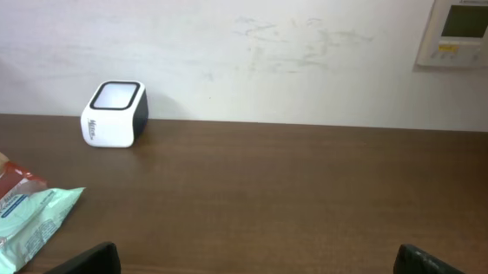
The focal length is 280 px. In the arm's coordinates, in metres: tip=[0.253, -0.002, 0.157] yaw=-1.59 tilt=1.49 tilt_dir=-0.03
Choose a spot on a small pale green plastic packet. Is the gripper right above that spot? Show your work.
Small pale green plastic packet: at (25, 224)
Spot straight below the gripper: below the picture
Gap right in the picture ≈ -0.227 m
Gap up in the picture ≈ 0.145 m
Picture right, in the arm's axes = (cos(yaw), sin(yaw)) = (cos(-1.59), sin(-1.59)) = (-0.019, -1.000)
Picture up, in the arm's axes = (-sin(yaw), cos(yaw)) = (1.000, -0.019)
Move = gap right * picture right + gap up * picture up = -0.227 * (-0.019, -1.000) + 0.145 * (1.000, -0.019) = (0.149, 0.224) m
New position = tip + move = (0.253, -0.002) + (0.149, 0.224) = (0.402, 0.222) m
Length of the move = sqrt(0.149^2 + 0.224^2) = 0.269 m
Lined up (within 0.02 m)? 0.269 >= 0.02, so no
